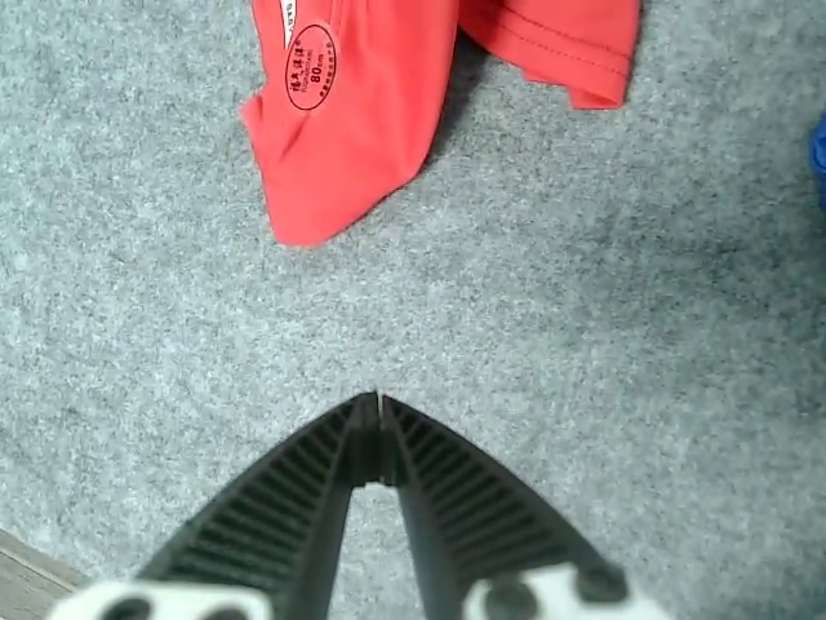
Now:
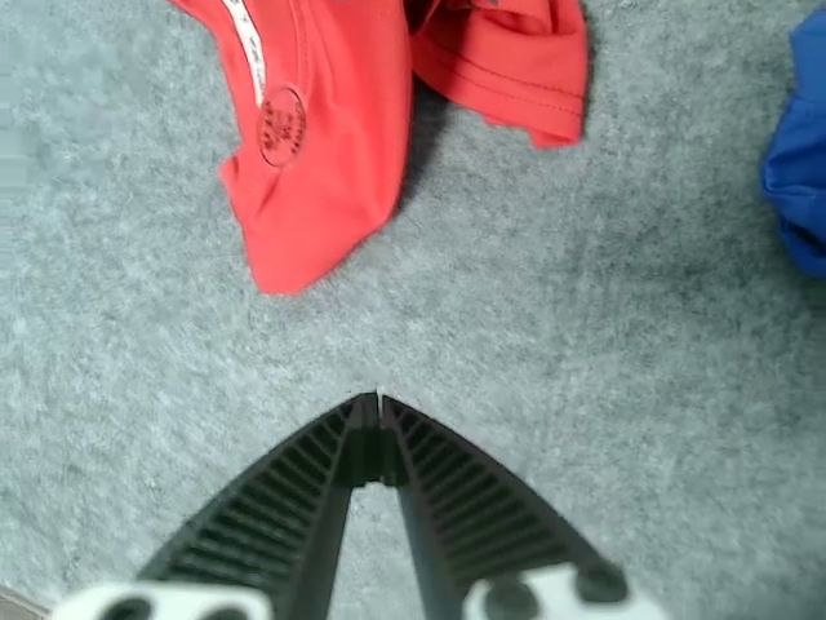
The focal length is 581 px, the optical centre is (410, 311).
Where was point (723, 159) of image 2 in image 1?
[767, 135]
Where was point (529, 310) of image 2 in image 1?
[555, 279]
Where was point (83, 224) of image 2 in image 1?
[92, 159]
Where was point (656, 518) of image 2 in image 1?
[666, 496]
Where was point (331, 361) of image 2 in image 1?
[346, 318]
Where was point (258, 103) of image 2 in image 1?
[287, 41]
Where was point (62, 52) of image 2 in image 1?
out of view
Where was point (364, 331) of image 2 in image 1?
[383, 290]
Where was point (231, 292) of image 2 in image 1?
[246, 240]
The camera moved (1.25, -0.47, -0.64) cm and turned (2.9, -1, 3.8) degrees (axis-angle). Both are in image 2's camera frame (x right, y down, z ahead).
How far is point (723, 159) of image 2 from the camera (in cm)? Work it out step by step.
Match in image 1: (767, 135)
Lens distortion: small
Corrected for the turn = (767, 135) rotated by (-2.9, 1, -3.8) degrees = (764, 142)
Disparity in x = 764 - 723 = 41 px
Pixels from centre = 764 - 410 = 354 px
Depth = (focal length × move right - pixels from centre × move ahead) / disparity = (581 × 1.25 - 354 × (-0.64)) / 41 = (726.25 - (-226.56)) / 41 = 952.81 / 41 = 23.2 cm
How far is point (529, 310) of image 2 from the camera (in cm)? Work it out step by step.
Match in image 1: (555, 279)
Lens distortion: small
Corrected for the turn = (555, 279) rotated by (-2.9, 1, -3.8) degrees = (564, 298)
Disparity in x = 564 - 529 = 35 px
Pixels from centre = 564 - 410 = 154 px
Depth = (focal length × move right - pixels from centre × move ahead) / disparity = (581 × 1.25 - 154 × (-0.64)) / 35 = (726.25 - (-98.56)) / 35 = 824.81 / 35 = 23.6 cm
